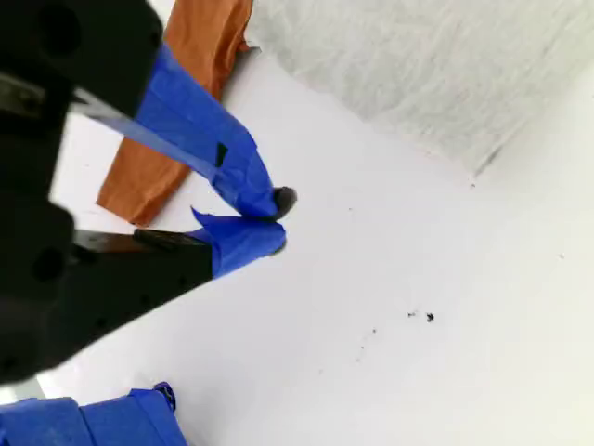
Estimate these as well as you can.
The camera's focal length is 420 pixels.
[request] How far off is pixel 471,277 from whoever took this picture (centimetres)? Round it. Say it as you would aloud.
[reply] Twenty-three centimetres.
